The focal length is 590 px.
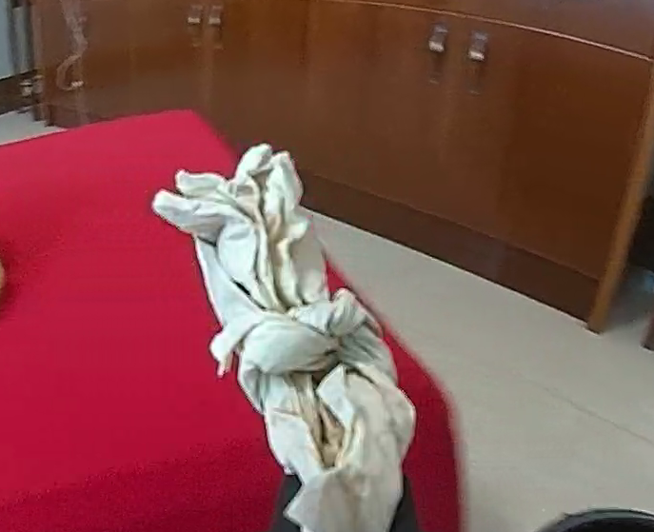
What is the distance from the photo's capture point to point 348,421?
11.1cm

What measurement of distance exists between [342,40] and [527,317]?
0.73 meters

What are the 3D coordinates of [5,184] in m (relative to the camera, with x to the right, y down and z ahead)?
(-0.284, -0.081, 0.459)

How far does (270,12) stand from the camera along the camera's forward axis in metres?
1.35

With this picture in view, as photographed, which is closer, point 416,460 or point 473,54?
point 416,460

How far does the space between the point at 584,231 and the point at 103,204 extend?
0.93m

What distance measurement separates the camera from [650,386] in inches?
37.56

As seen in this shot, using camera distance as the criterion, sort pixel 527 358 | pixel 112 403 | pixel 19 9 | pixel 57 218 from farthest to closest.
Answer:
pixel 19 9 > pixel 527 358 > pixel 57 218 > pixel 112 403

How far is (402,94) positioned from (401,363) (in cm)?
105.6

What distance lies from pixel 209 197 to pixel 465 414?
806 mm

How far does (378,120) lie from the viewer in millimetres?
1277

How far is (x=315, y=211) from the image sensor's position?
1.51m

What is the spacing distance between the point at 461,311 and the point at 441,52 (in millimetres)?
530

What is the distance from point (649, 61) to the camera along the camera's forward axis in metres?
0.86

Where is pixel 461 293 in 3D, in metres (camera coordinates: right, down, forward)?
(0.282, 0.055, 1.204)

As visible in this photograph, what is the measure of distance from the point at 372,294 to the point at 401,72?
18.87 inches

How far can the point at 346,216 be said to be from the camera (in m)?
1.45

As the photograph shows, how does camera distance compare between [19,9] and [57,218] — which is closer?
[57,218]

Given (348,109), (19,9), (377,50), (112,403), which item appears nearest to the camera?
(112,403)

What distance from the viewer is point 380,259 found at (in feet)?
4.29

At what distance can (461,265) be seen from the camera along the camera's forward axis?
4.206ft

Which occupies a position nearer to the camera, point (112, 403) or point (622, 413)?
point (112, 403)

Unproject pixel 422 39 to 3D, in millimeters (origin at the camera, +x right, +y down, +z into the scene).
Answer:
(192, -475, 1135)
